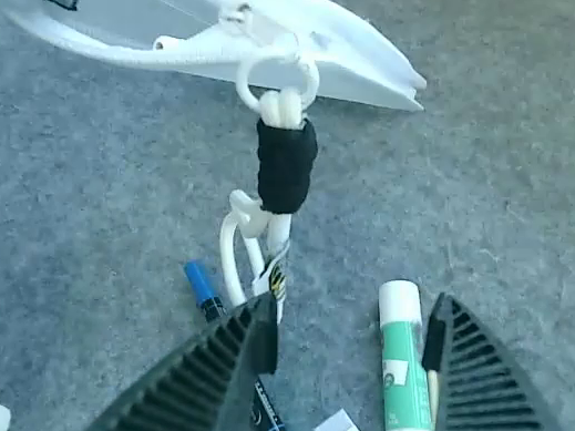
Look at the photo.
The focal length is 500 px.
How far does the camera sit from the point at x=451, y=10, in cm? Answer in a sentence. Along the camera's viewing axis, the point at x=451, y=10 is 42.5 cm out.
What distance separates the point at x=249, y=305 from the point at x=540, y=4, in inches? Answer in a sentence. The point at x=540, y=4 lies at a distance from the point at x=249, y=305 of about 17.3 in.
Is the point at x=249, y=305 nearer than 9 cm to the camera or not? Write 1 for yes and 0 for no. 0
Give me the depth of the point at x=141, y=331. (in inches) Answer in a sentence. Measured from the camera, the point at x=141, y=331 is 9.9 in away.
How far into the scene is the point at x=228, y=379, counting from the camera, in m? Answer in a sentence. The point at x=228, y=379 has a depth from the camera of 0.100 m.
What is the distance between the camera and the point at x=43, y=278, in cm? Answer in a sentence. In this image, the depth of the point at x=43, y=278 is roughly 26.9 cm.
